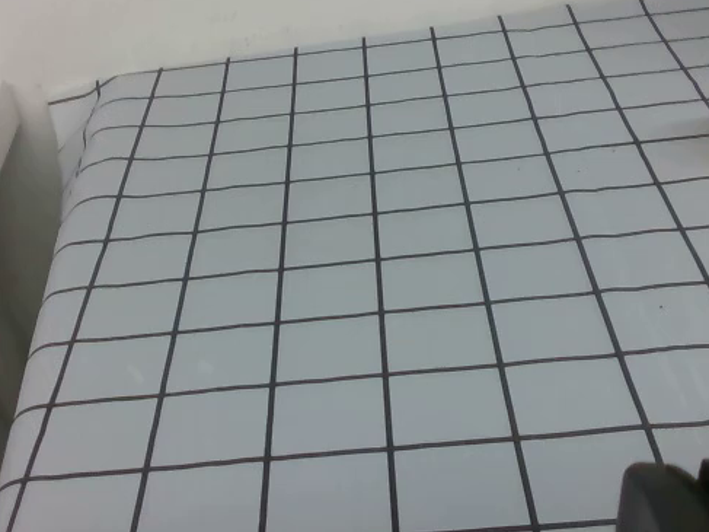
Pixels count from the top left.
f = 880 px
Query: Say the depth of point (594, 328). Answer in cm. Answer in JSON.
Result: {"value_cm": 37.1}
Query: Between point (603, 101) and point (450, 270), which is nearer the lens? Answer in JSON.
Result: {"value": "point (450, 270)"}
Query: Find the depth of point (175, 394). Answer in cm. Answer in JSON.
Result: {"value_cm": 36.7}
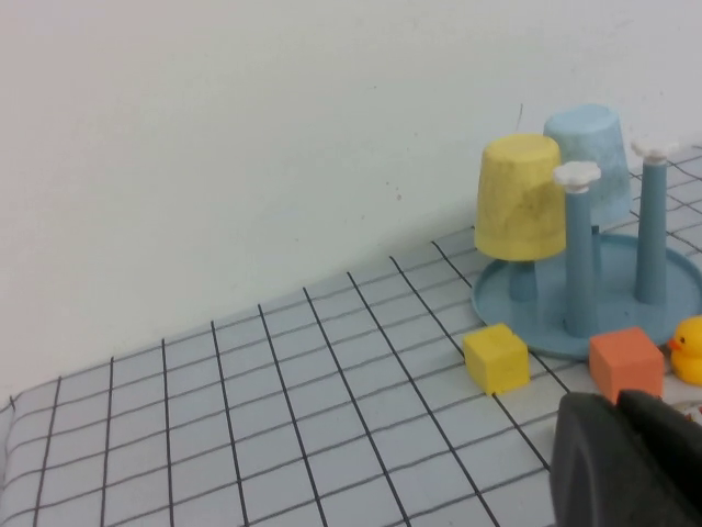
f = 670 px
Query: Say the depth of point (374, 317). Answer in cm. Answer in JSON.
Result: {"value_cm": 60.5}
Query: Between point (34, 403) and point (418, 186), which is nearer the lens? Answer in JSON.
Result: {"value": "point (34, 403)"}
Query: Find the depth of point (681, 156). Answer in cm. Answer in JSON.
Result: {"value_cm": 77.9}
